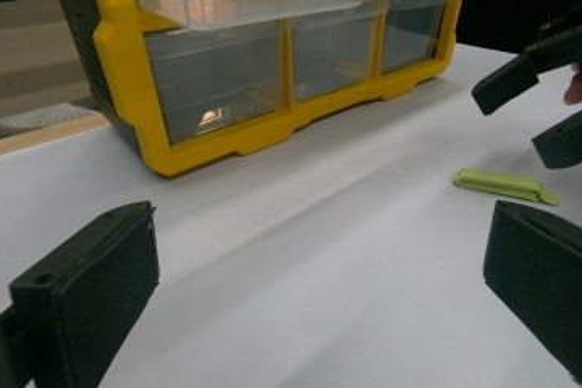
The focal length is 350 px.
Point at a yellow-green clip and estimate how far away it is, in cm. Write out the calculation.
Position in the image: (493, 181)
Opposite edges: (457, 175), (557, 194)
Span in the image = sqrt((557 - 457)**2 + (194 - 175)**2) = 102 px
Physical span ~ 6.8 cm
Depth = focal length * physical span / span in the image = 350 * 6.8 / 102 = 23.3 cm
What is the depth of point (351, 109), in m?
0.38
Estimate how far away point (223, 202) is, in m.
0.25
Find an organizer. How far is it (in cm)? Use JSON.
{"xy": [210, 91], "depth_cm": 27.4}
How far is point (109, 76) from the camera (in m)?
0.22
